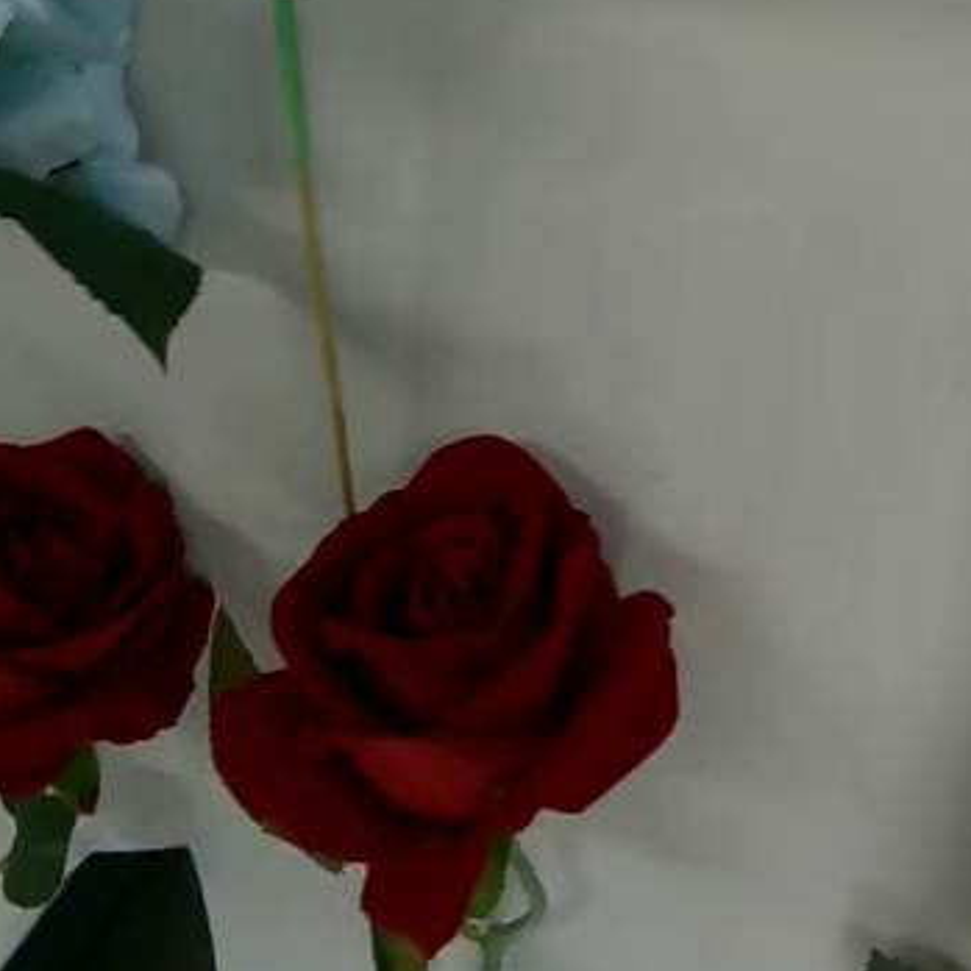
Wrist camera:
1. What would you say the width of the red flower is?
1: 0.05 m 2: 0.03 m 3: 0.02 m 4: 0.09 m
4
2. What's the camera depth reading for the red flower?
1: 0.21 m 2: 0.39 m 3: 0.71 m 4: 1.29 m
1
